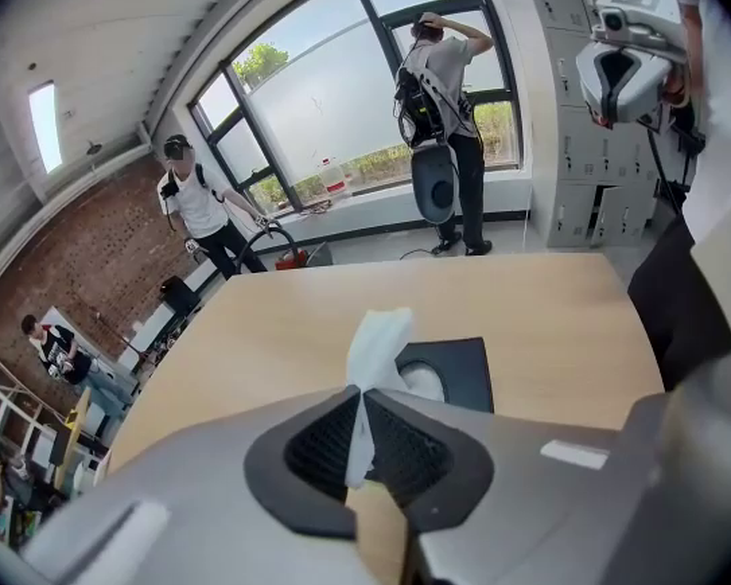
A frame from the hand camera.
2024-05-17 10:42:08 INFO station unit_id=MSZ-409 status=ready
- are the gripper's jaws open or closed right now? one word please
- closed
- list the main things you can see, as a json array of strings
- ["gripper", "tissue", "table", "people", "windows", "lockers", "brick wall", "backpack", "ceiling light"]
- What is the distance between the camera and the black tissue box at 457,374? I need it in meters.
- 0.14 meters.
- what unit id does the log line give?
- the unit id in the log is MSZ-409.
- Give the depth of the point at 248,128 relative to the camera. I need it in meters.
- 1.88 meters.
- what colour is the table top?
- it's a light wood, tan sort of colour.
